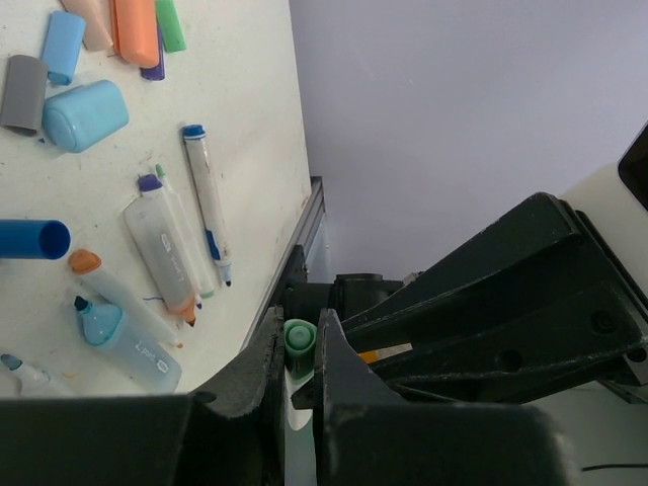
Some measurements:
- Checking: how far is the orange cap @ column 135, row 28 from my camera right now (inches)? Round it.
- 8 in
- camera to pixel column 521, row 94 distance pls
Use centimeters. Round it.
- 59 cm
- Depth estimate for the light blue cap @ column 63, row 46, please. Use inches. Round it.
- 7 in
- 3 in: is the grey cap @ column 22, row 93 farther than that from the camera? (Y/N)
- Y
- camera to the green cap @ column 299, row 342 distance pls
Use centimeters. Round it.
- 12 cm
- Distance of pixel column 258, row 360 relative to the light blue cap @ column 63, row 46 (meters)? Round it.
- 0.17 m
